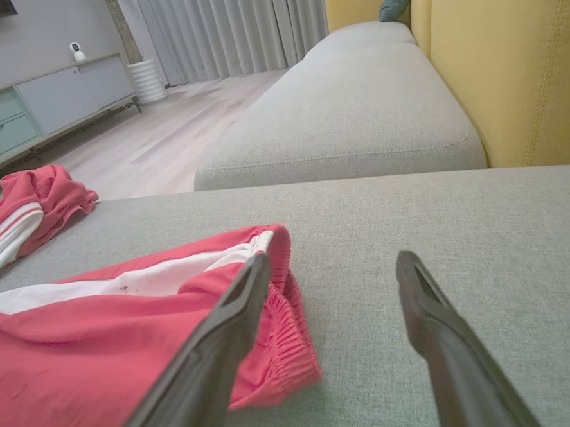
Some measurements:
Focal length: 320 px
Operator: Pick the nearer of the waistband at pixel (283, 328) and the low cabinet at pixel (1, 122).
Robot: Looking at the waistband at pixel (283, 328) and the low cabinet at pixel (1, 122), what sits nearer the lens is the waistband.
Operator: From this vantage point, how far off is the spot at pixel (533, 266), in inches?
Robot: The spot at pixel (533, 266) is at a depth of 7.8 in.
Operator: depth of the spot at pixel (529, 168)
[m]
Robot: Measured from the camera, the spot at pixel (529, 168) is 0.326 m away.
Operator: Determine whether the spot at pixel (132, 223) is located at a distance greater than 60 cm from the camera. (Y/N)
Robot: N.
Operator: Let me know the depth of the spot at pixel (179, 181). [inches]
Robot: The spot at pixel (179, 181) is at a depth of 60.2 in.
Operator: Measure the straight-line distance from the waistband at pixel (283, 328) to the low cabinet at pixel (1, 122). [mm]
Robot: The waistband at pixel (283, 328) and the low cabinet at pixel (1, 122) are 2584 mm apart.
